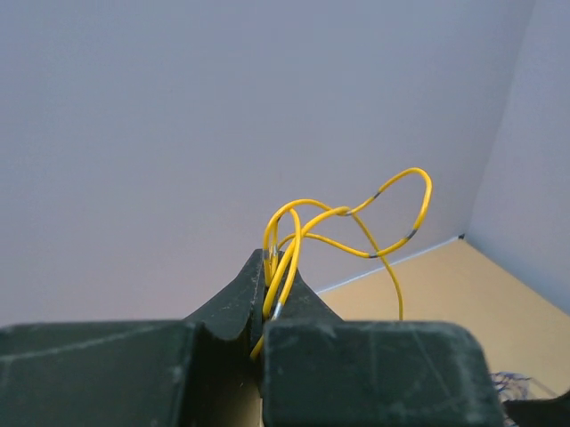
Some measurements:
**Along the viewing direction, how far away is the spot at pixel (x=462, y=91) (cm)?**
Somewhere near 68.1 cm.

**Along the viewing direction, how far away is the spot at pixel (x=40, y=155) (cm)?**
Somewhere near 43.7 cm.

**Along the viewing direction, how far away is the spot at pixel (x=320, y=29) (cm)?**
Somewhere near 49.5 cm.

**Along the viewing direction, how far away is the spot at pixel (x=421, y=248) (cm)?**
Somewhere near 90.5 cm.

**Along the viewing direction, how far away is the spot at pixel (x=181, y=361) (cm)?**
Somewhere near 3.5 cm.

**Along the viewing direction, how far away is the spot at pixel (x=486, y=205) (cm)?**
Somewhere near 87.7 cm.

